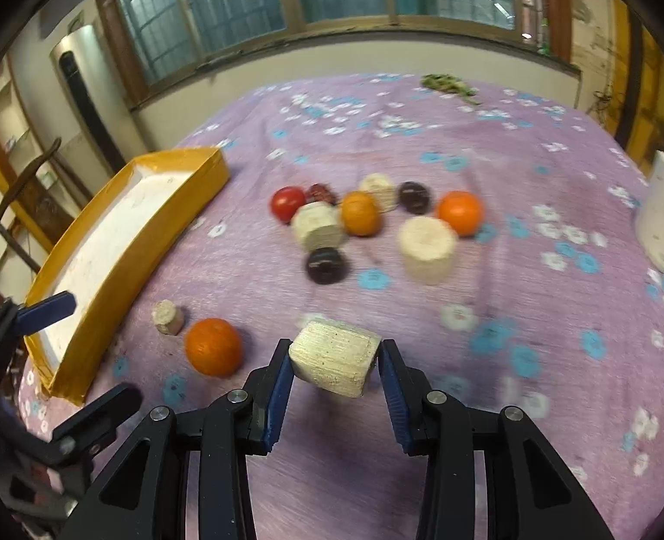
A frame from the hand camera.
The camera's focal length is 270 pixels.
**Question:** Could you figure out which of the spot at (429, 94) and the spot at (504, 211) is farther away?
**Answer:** The spot at (429, 94) is the farther one.

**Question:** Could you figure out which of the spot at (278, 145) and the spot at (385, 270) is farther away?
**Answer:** The spot at (278, 145) is the farther one.

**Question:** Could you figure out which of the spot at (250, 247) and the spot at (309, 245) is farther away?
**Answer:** The spot at (250, 247) is the farther one.

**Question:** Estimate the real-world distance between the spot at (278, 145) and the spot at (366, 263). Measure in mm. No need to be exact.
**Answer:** It comes to 232 mm.

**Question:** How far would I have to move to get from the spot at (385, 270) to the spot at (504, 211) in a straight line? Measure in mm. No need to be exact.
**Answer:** Somewhere around 121 mm.

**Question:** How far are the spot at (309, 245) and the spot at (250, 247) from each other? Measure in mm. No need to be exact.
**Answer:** 60 mm

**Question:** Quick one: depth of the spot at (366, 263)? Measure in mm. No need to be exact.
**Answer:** The camera is 176 mm from the spot at (366, 263).

